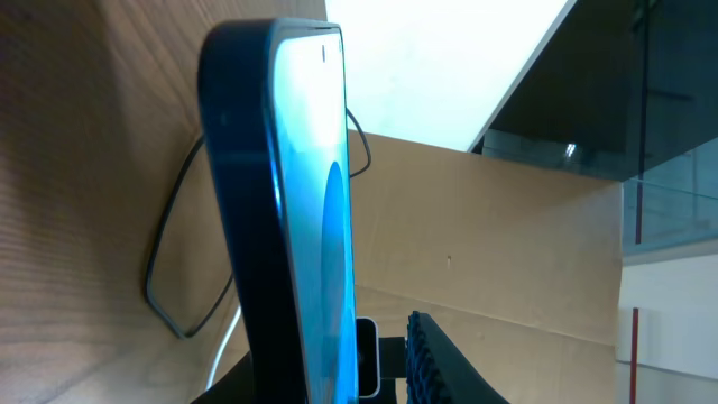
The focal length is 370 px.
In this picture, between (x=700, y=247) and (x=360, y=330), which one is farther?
(x=700, y=247)

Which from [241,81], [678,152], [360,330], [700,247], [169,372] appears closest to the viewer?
[241,81]

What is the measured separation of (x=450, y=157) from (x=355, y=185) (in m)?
0.27

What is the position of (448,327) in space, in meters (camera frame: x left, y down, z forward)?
(-0.206, 0.296, 0.865)

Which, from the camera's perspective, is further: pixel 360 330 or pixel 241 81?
pixel 360 330

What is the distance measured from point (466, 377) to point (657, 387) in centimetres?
362.2

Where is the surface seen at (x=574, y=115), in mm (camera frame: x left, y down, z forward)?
(-819, -336, 1388)

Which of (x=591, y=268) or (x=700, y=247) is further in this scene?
(x=700, y=247)

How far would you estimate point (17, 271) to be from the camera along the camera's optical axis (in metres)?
0.19

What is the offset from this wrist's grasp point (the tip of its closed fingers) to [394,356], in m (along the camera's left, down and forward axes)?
(-0.019, 0.052, 0.108)

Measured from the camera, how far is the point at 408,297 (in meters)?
0.89

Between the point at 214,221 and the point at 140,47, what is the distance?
20.9 cm

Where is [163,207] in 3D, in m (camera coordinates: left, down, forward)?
(0.163, 0.004, 0.298)

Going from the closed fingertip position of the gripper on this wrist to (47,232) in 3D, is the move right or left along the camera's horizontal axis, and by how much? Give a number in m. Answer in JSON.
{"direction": "left", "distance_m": 0.172}

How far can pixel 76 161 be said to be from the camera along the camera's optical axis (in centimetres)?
20.5

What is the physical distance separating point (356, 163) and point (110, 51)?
0.80 m

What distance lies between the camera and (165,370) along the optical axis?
14.42 inches

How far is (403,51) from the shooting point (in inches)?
26.67

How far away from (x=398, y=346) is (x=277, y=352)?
168 millimetres

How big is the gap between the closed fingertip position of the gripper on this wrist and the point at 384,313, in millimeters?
821

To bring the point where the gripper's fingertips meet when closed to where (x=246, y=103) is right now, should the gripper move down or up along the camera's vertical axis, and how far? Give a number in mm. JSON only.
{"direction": "up", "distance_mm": 44}

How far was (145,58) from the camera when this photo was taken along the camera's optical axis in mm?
239

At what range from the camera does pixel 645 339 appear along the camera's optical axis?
8.902 feet

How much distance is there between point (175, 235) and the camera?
12.88 inches

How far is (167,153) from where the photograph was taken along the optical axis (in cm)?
28.7

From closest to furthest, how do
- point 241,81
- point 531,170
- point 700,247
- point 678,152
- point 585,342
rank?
point 241,81 → point 585,342 → point 531,170 → point 700,247 → point 678,152

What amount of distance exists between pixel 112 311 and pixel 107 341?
24 millimetres
